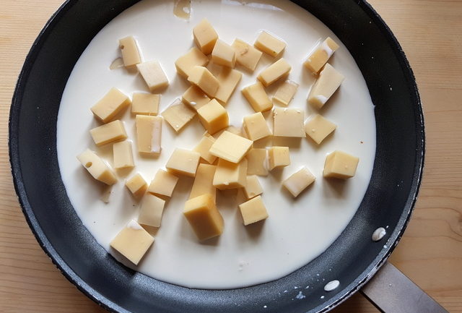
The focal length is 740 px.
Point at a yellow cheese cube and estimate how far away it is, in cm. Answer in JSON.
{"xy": [203, 217], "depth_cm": 44.4}
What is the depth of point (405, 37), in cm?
49.8
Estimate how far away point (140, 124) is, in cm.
46.0
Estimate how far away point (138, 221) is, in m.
0.455
